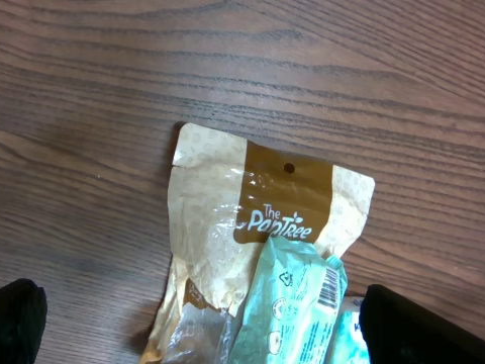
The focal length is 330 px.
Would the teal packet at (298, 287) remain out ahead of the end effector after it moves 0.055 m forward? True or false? true
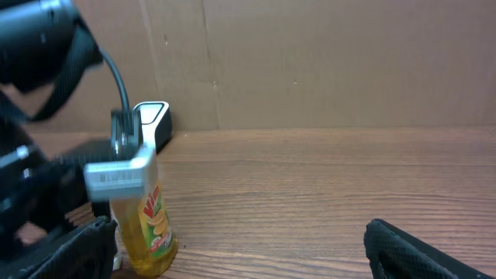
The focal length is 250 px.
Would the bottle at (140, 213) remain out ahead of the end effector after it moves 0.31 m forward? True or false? false
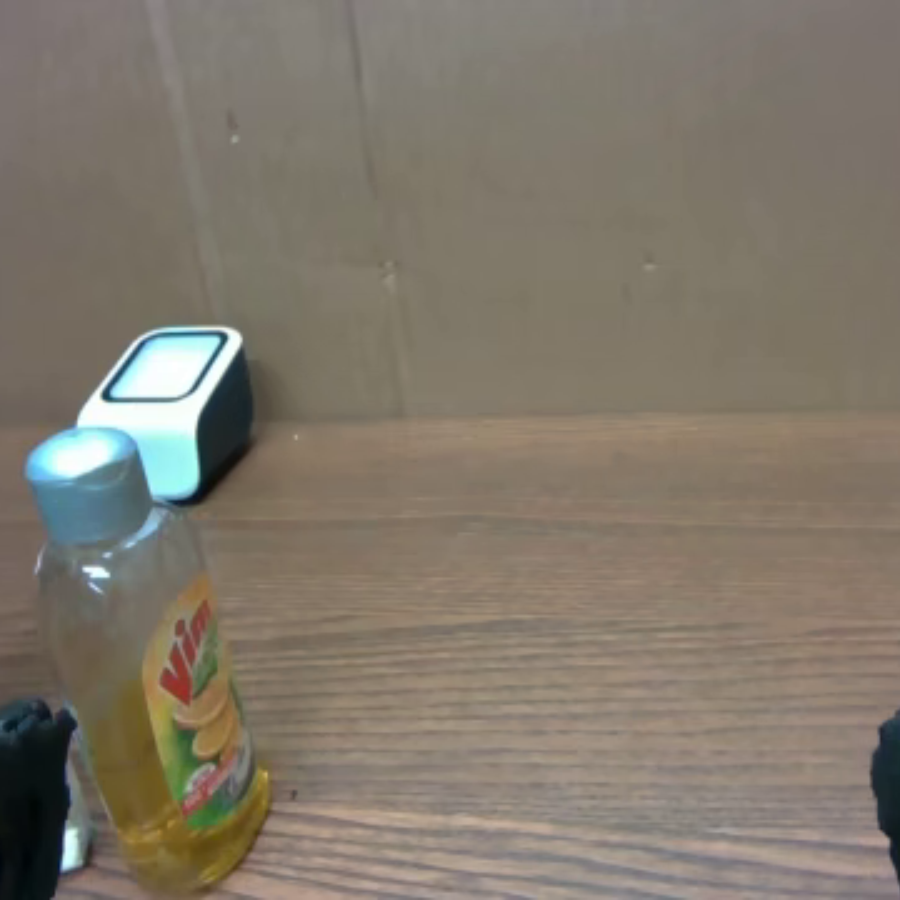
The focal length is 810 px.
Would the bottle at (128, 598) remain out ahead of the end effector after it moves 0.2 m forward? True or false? false
